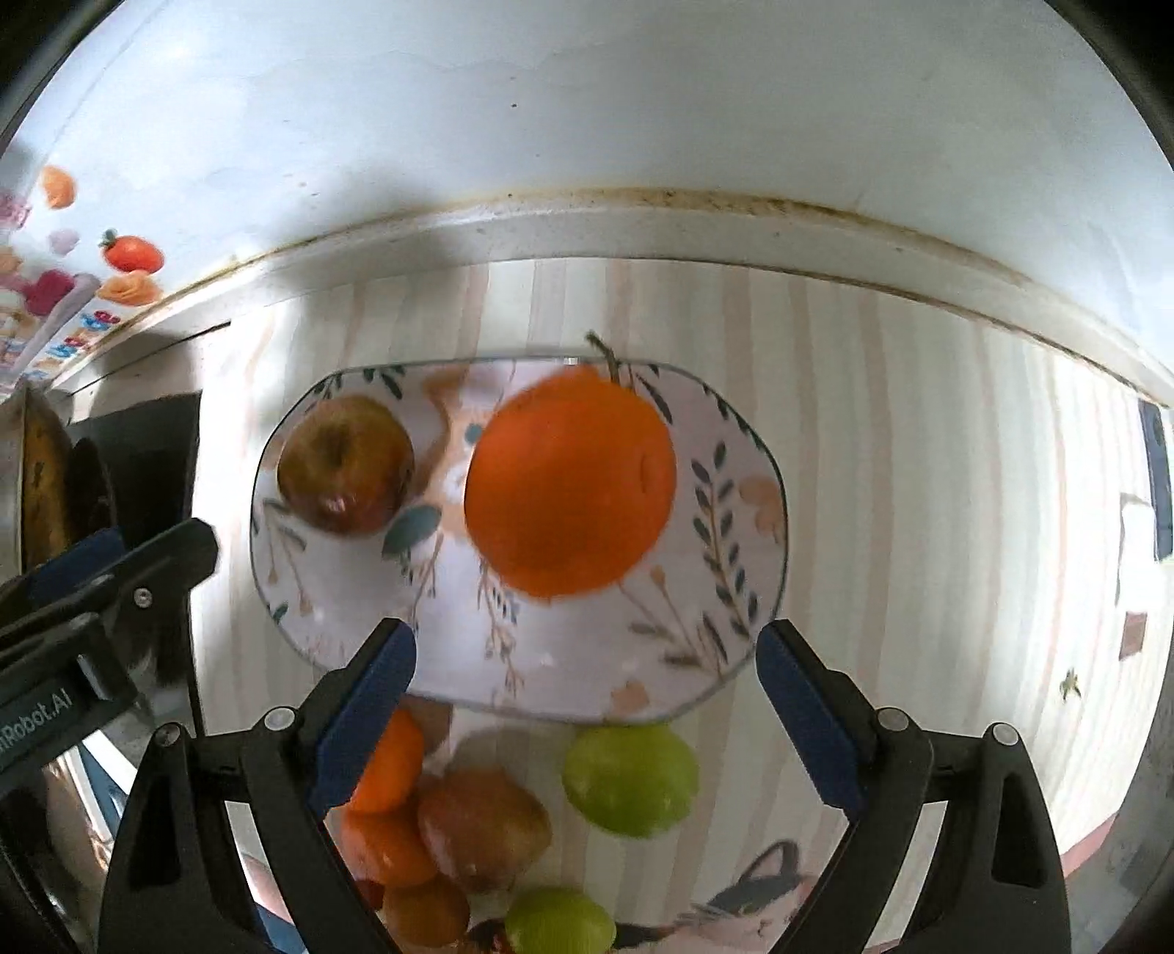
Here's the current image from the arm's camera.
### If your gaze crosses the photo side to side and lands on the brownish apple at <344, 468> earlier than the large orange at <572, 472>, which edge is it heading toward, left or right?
right

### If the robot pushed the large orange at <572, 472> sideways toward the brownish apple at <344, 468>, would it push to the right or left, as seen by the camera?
left

